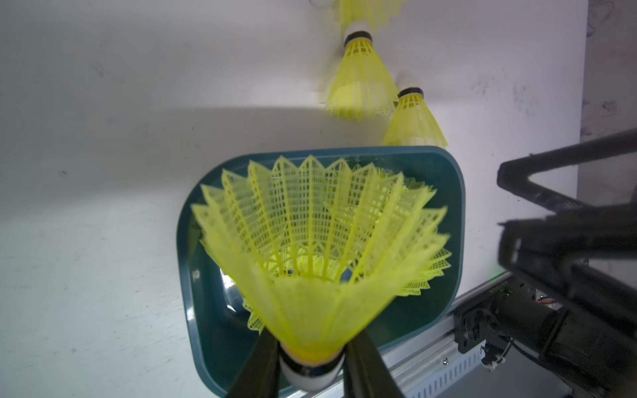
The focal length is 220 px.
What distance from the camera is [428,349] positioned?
32.2 centimetres

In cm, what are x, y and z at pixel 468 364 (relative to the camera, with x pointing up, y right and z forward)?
(-25.4, 24.9, 35.9)

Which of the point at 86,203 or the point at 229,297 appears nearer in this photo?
the point at 86,203

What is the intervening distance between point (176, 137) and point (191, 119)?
0.057ft

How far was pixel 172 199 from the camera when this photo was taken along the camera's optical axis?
17.7 cm

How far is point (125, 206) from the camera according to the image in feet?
0.545

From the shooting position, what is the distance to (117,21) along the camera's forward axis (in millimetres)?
152

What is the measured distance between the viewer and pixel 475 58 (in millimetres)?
288

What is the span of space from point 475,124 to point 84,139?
40.9 cm

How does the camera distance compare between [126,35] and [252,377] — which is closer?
[252,377]

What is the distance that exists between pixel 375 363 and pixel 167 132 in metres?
0.191

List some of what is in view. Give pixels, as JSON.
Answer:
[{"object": "shuttlecock", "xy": [310, 241]}]

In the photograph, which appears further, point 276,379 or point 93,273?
point 93,273

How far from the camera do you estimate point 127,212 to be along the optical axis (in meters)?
0.167

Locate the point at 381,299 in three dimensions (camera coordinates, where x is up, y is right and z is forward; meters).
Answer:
(-0.033, 0.023, 0.076)

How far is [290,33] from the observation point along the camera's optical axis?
0.196 metres

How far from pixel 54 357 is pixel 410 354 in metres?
0.368

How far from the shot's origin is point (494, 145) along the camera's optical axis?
324 millimetres
